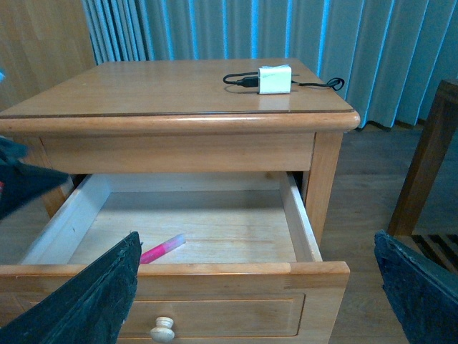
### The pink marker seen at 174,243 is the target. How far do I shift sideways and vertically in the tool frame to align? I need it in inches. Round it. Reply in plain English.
The gripper should go 4 in left and 9 in down.

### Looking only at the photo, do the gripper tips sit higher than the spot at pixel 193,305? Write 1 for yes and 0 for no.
1.

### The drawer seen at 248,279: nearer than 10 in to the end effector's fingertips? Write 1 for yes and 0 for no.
1

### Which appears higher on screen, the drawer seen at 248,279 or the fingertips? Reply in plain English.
In the photo, the fingertips appear higher than the drawer seen at 248,279.

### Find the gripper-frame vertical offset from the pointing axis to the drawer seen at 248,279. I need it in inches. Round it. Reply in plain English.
The up/down move of the end effector in its own frame that lines it up with the drawer seen at 248,279 is 6 in down.

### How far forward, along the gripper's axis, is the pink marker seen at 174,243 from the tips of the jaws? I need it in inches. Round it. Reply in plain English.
I'd say 10 in.

